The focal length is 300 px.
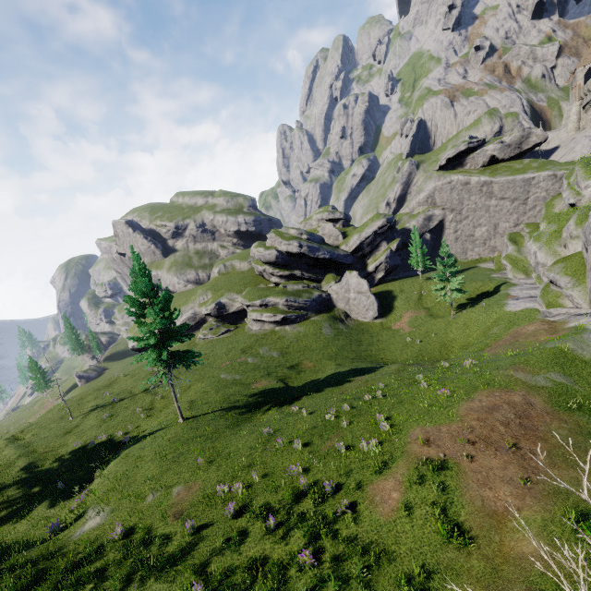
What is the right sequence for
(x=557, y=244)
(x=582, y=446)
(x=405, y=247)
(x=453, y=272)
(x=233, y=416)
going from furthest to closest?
(x=405, y=247)
(x=453, y=272)
(x=557, y=244)
(x=233, y=416)
(x=582, y=446)

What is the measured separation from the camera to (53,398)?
68750 millimetres

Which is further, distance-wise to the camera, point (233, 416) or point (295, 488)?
point (233, 416)

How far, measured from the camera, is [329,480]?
1527cm

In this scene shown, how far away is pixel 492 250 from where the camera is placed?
190 ft

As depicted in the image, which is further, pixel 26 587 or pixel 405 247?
pixel 405 247

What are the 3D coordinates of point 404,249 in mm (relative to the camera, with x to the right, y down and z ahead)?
(24024, -10035, 64875)

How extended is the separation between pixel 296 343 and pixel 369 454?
2720 cm

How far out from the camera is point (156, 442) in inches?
907

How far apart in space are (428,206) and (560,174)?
22.2m

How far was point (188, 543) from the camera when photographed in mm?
13852

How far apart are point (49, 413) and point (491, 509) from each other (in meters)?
45.8

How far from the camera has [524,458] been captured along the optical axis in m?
13.0

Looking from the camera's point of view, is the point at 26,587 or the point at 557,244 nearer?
the point at 26,587

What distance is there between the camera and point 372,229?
56469 millimetres

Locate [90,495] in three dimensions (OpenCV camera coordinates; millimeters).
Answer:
(-13216, 12918, 19094)

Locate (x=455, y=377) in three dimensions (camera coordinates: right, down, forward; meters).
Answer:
(12.00, 6.12, 22.12)

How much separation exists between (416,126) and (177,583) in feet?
314

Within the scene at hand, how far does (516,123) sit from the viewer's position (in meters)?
67.3

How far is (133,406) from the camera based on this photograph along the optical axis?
33.1 metres

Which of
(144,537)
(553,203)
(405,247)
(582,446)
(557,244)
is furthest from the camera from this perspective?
(405,247)

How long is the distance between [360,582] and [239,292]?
48.0 metres

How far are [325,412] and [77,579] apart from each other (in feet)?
52.6
